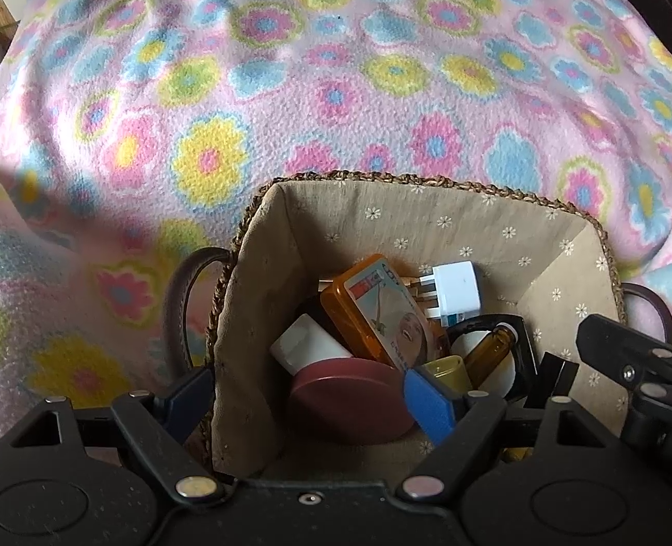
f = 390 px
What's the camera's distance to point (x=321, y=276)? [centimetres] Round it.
roughly 27cm
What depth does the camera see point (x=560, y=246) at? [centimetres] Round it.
roughly 24cm
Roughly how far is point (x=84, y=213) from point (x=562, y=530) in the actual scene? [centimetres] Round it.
roughly 33cm
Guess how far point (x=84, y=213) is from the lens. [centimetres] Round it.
roughly 26cm
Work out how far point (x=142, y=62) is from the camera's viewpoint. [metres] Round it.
roughly 0.27m
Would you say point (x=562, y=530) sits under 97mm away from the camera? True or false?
true
